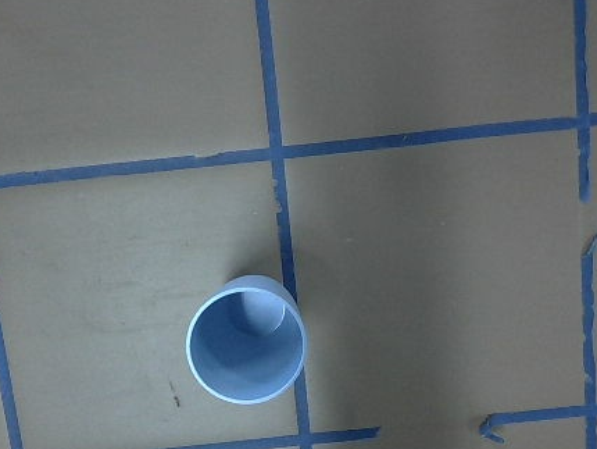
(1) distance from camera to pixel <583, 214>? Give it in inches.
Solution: 20.2 inches.
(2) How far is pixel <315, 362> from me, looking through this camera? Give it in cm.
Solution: 52.5 centimetres.
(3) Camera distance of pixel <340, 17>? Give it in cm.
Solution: 49.3 centimetres.
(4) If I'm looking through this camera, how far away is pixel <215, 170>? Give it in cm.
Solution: 50.5 centimetres.
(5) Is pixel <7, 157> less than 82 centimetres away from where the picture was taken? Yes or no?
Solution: Yes.
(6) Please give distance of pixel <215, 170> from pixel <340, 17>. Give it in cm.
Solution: 15.0 centimetres.
